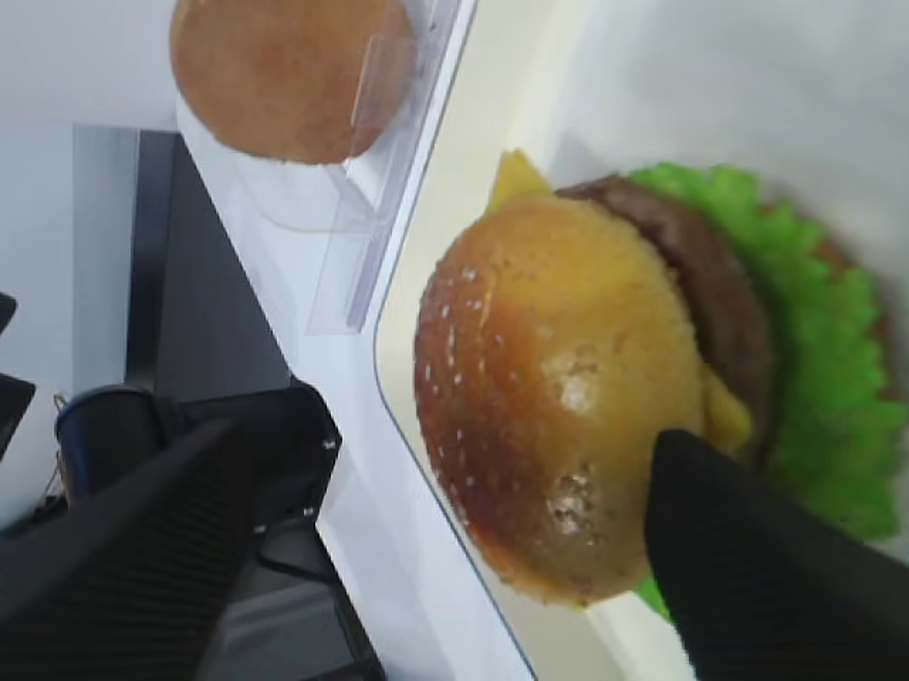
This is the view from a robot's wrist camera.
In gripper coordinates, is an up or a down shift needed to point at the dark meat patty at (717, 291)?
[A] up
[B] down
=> [A]
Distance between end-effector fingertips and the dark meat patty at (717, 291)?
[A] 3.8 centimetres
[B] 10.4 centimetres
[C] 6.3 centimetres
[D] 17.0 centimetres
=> [C]
